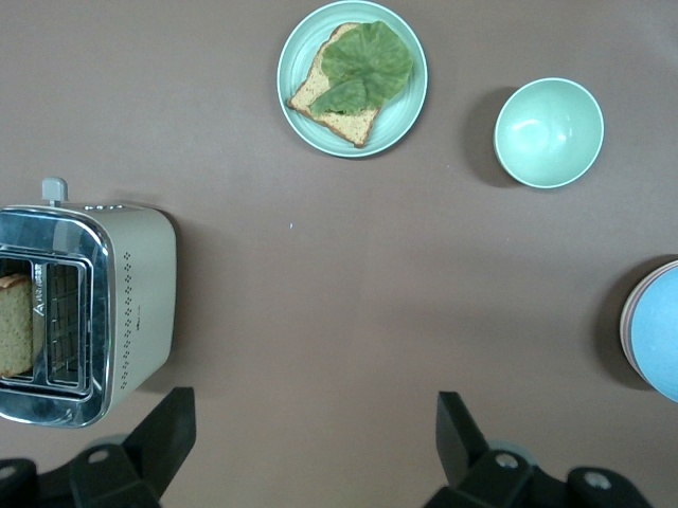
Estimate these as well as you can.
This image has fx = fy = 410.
Looking at the green bowl, how wide is it? Tell me briefly. -> It measures about 13.6 cm.
Range to the green bowl? Tell me briefly. -> That's 54.9 cm.
How far does the green bowl at pixel [549, 124] sit from the toaster at pixel [100, 261]? Tell me briefly. -> The distance is about 57.8 cm.
What is the distance between the camera and the toaster? Tell me briefly. -> 43.3 cm from the camera.
